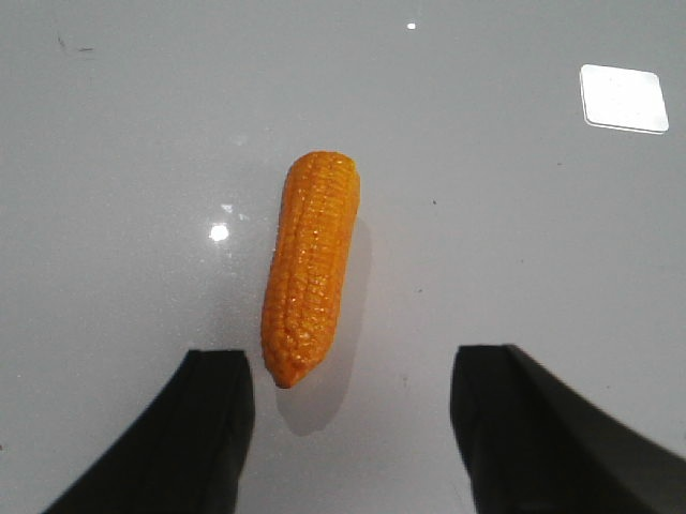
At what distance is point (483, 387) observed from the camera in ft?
0.32

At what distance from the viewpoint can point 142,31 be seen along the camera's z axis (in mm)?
409

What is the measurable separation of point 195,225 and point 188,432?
25.1 centimetres

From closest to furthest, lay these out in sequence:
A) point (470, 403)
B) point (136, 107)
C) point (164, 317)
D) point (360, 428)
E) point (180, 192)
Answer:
point (470, 403), point (360, 428), point (164, 317), point (180, 192), point (136, 107)

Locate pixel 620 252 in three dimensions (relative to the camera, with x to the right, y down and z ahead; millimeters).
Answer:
(172, 5, 326)

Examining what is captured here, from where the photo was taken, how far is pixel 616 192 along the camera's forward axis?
0.35 m

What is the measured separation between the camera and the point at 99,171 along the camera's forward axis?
1.112 ft

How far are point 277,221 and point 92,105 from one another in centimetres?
16.0

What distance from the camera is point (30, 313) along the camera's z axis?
0.946 feet

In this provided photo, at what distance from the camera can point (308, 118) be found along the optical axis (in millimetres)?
372

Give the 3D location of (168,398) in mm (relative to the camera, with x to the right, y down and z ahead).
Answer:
(-29, 27, 91)

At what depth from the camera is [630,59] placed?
16.53 inches

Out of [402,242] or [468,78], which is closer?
[402,242]

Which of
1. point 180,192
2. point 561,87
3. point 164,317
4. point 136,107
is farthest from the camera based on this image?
point 561,87

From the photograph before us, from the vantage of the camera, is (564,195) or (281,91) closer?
(564,195)

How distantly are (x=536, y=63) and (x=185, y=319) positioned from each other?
1.055 ft

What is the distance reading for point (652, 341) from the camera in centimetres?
29.7

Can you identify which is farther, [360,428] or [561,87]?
[561,87]

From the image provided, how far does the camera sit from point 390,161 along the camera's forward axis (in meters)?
0.35

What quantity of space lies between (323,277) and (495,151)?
0.17 metres

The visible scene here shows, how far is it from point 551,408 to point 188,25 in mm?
414

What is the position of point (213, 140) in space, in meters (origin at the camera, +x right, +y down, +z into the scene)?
(-0.085, -0.070, 0.357)

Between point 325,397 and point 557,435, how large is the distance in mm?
202
